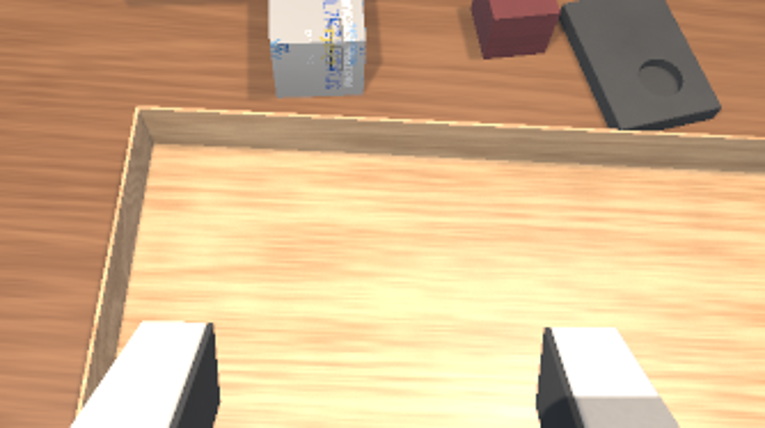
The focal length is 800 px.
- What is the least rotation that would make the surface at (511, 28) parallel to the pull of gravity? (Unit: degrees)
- 2°
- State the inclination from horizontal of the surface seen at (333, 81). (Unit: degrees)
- 90°
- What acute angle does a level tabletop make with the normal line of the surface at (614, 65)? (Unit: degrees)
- 90°
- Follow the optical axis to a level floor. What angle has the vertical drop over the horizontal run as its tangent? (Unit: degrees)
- 65°
